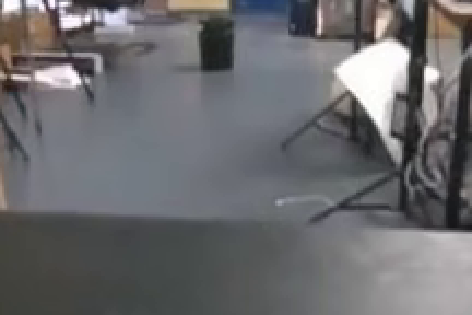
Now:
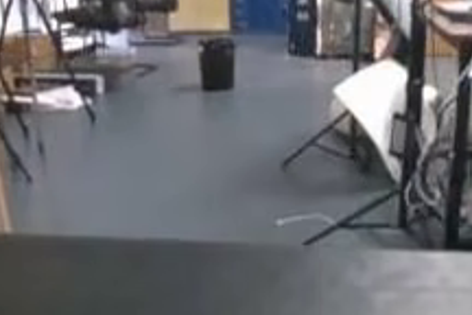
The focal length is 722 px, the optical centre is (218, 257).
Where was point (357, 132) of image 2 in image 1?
[357, 113]
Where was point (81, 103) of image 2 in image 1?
[80, 82]
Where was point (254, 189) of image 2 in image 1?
[253, 169]
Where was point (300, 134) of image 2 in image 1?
[300, 115]
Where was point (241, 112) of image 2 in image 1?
[240, 92]
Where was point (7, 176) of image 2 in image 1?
[4, 154]
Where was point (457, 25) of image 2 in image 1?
[461, 4]
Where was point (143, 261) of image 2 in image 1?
[140, 240]
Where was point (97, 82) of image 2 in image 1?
[95, 60]
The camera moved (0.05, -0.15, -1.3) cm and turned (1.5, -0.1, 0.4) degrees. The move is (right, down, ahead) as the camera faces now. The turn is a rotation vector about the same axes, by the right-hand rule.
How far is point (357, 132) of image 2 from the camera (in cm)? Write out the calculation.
In image 1: (357, 113)
Lens distortion: small
Without the rotation = (357, 113) rotated by (-1.5, 0.1, -0.4) degrees = (357, 132)
Shift in x = 357 − 357 = 0 px, too small to triangulate
Depth ≈ 349.6 cm
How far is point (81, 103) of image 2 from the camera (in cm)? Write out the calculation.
In image 1: (80, 82)
Lens distortion: small
Without the rotation = (80, 82) rotated by (-1.5, 0.1, -0.4) degrees = (81, 103)
Shift in x = 81 − 81 = 0 px, too small to triangulate
Depth ≈ 487.6 cm
